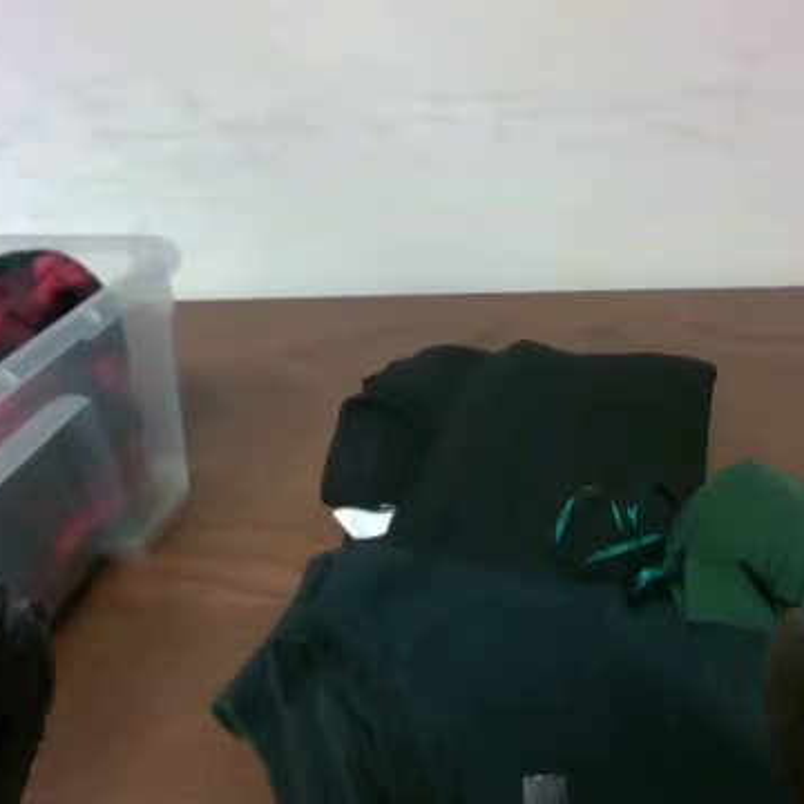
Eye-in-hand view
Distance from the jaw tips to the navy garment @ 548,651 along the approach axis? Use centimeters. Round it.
about 12 centimeters
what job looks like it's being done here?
it looks like clothes or fabric items are being sorted or folded on a table.
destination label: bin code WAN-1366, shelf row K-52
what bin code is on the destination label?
the bin code is WAN-1366.
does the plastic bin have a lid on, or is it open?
the bin is open at the top.
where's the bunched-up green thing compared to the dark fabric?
the green thing is at the right, next to and partly on the dark fabric.
